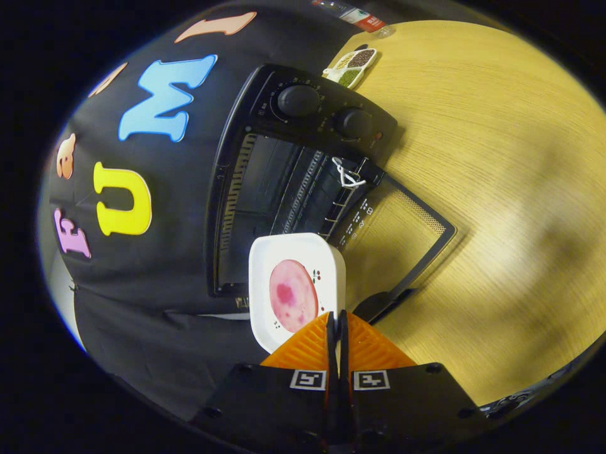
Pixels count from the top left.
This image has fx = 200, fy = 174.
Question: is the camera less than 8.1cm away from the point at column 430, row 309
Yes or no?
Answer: No.

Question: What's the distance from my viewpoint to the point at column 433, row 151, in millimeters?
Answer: 172mm.

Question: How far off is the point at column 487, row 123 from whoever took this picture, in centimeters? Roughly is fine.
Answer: 11cm.

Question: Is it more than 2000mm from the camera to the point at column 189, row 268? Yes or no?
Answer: No.

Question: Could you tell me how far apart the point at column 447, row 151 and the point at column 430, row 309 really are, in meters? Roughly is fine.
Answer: 0.19m.

